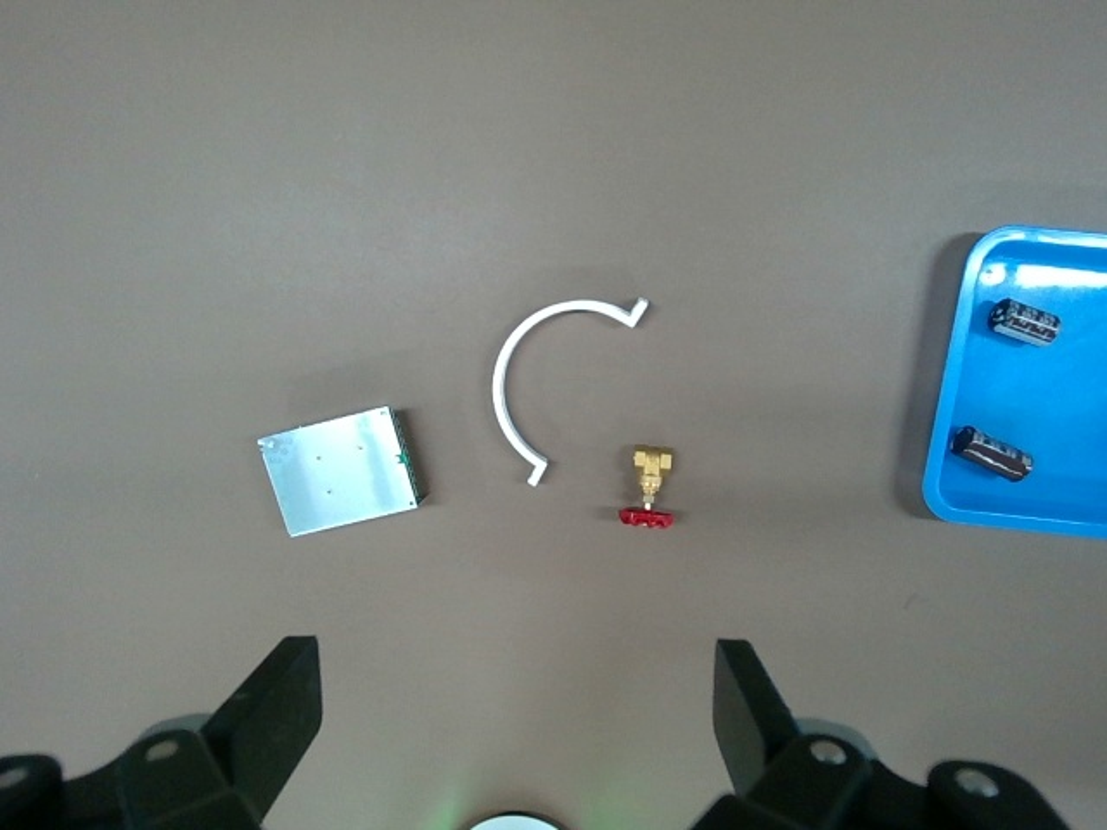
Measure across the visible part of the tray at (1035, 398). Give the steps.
Physical span: about 26.5 cm
Opposite edges: (1015, 227), (1015, 528)
Apparent span = 528 - 227 = 301 px
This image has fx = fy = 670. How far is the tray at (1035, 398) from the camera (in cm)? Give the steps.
Depth = focal length * physical span / apparent span = 670 * 26.5 / 301 = 59.0 cm
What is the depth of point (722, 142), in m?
0.591
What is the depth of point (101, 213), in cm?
62.7
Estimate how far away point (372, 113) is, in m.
0.601
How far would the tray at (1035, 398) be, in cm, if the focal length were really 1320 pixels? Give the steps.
Depth = focal length * physical span / apparent span = 1320 * 26.5 / 301 = 116.2 cm
